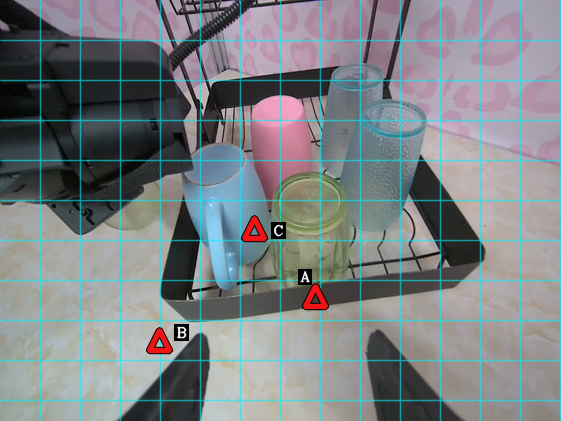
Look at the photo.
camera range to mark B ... 0.25 meters
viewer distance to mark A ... 0.21 meters
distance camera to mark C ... 0.24 meters
